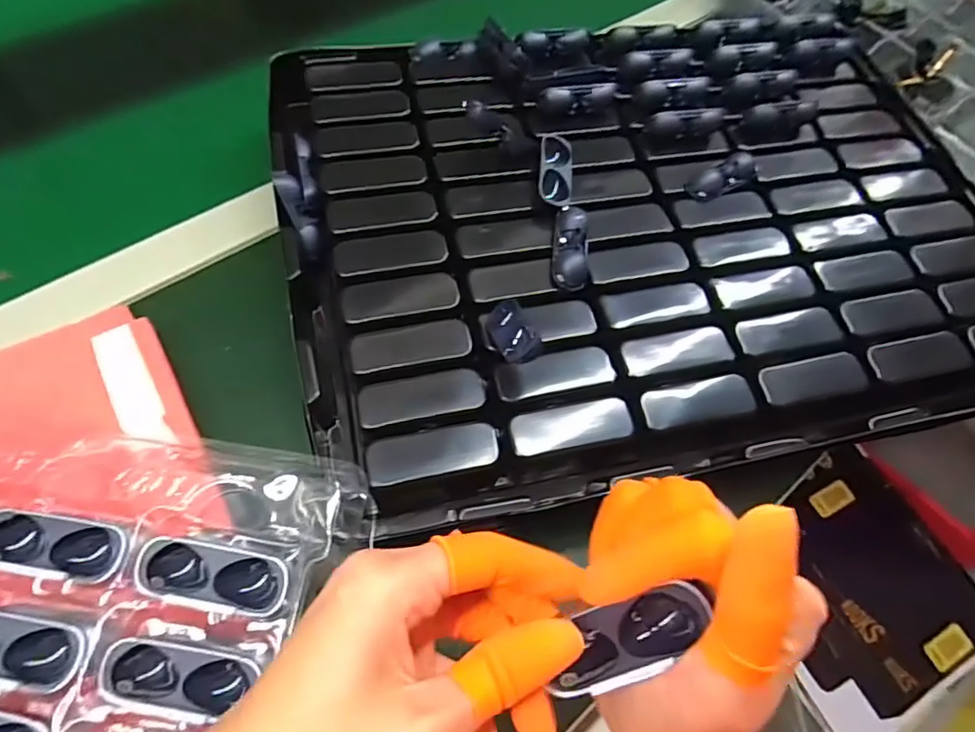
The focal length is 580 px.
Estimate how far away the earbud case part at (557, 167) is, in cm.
36.4
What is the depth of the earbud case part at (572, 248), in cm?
34.3
